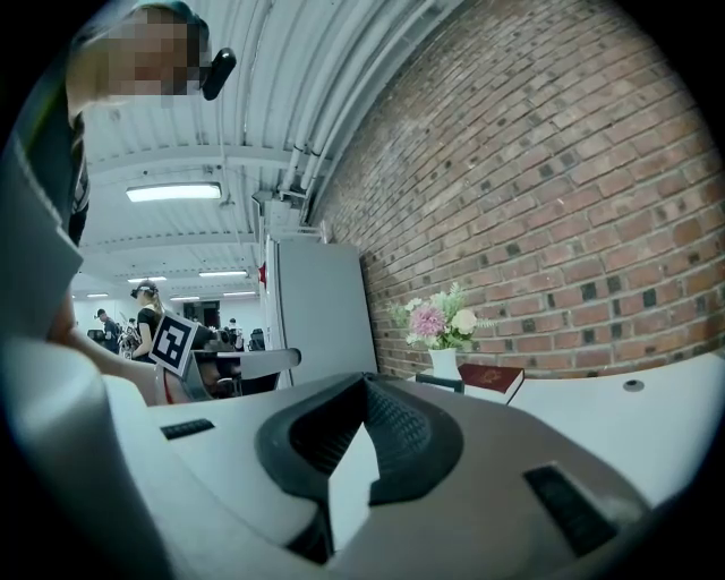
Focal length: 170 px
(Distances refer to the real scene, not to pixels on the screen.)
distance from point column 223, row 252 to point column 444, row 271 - 453 centimetres
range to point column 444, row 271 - 65 centimetres
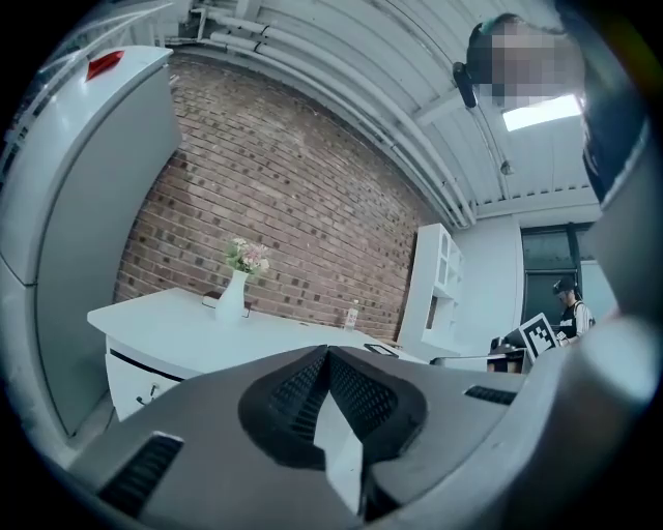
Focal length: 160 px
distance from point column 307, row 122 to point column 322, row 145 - 25 centimetres
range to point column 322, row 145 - 109 centimetres
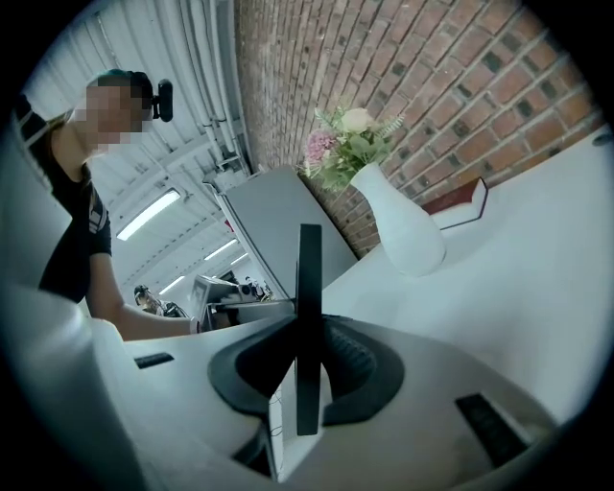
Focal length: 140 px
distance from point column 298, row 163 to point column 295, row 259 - 69 centimetres
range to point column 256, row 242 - 82 centimetres
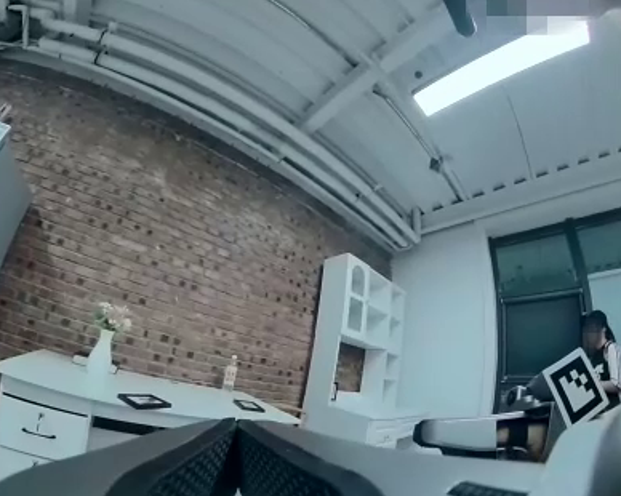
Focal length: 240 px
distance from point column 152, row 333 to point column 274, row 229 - 121 centimetres
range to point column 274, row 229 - 195 centimetres
